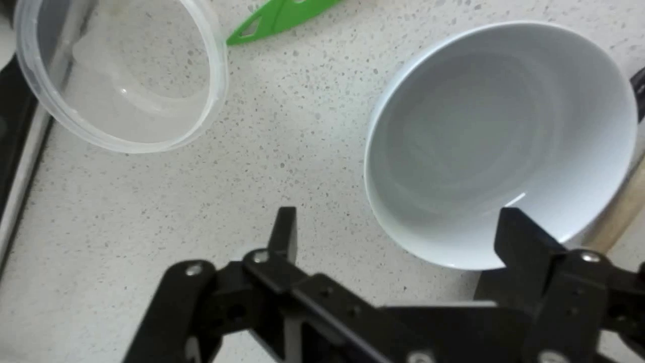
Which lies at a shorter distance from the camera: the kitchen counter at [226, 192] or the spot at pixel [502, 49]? The spot at pixel [502, 49].
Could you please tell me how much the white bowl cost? Can't tell from the photo.
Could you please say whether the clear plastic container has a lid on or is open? It's open.
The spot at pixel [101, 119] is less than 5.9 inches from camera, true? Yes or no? No.
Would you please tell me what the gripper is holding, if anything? The gripper doesn't appear to be holding anything.
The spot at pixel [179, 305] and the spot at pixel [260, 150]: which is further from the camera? The spot at pixel [260, 150].
